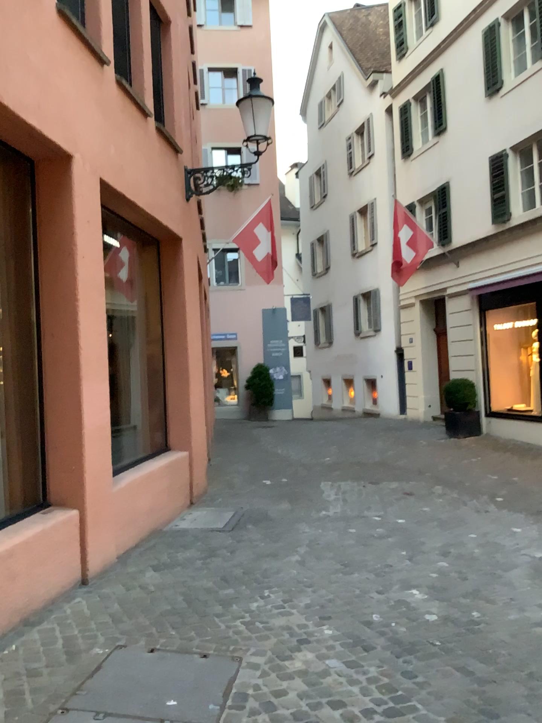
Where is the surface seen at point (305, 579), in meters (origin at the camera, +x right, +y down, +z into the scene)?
(0.26, 1.66, 4.47)

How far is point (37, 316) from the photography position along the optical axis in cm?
464

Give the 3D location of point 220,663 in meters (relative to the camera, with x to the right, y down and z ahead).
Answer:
(-0.26, 1.62, 3.16)

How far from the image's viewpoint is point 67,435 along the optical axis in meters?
4.47

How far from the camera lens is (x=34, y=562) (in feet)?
12.1

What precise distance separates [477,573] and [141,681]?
110 inches

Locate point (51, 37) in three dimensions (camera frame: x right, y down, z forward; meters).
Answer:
(-1.54, -2.23, 4.27)

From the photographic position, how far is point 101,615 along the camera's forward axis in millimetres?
3744

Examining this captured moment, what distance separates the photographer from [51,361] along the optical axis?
4.52 metres

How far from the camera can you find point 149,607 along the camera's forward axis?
12.8 feet

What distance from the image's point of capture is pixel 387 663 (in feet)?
10.5

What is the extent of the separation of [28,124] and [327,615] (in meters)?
3.65

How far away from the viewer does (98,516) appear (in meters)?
4.64

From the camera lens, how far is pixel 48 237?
179 inches
